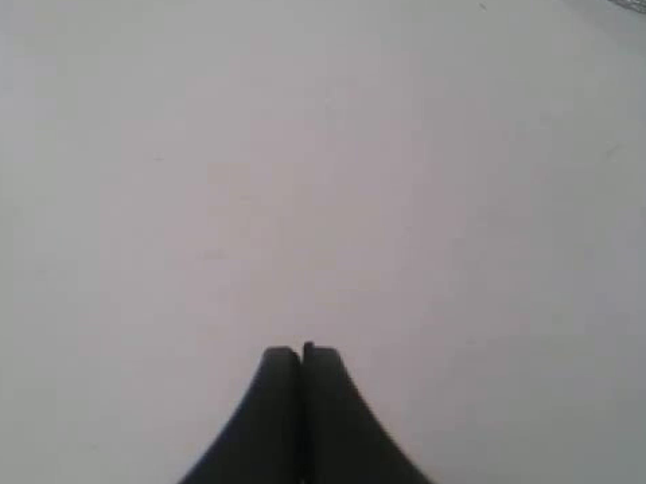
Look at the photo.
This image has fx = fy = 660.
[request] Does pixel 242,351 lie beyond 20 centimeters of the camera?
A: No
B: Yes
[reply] B
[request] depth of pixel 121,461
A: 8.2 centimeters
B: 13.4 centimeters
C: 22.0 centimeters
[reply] C
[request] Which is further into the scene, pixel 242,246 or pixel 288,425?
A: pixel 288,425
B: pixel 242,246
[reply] B
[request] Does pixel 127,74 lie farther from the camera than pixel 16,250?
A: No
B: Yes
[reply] B
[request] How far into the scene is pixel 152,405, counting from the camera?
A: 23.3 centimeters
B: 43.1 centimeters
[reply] A
